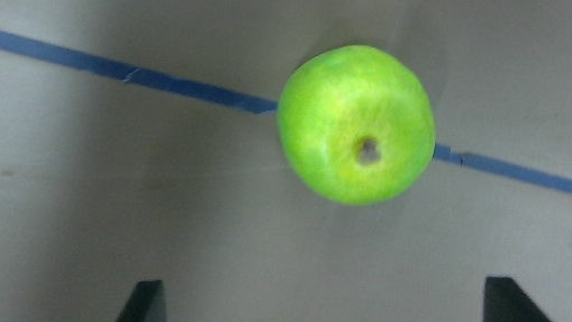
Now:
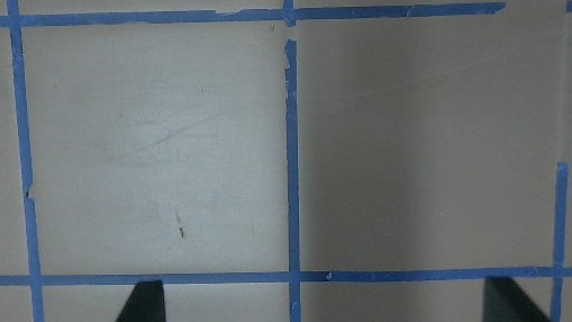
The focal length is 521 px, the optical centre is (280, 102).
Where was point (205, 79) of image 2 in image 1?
out of view
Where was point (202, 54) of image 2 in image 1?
out of view
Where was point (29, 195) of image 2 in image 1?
out of view
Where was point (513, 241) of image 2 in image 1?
out of view
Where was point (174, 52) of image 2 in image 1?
out of view
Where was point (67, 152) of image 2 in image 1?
out of view
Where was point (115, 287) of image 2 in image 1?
out of view
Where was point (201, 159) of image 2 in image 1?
out of view
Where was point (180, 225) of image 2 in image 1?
out of view
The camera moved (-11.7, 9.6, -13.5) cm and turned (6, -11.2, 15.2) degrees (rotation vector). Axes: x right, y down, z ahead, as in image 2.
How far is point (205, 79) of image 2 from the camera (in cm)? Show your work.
Match in image 1: out of view, so can't triangulate
Estimated depth ≈ 45.6 cm
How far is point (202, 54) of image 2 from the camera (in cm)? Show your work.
Match in image 1: out of view, so can't triangulate
Estimated depth ≈ 45.3 cm
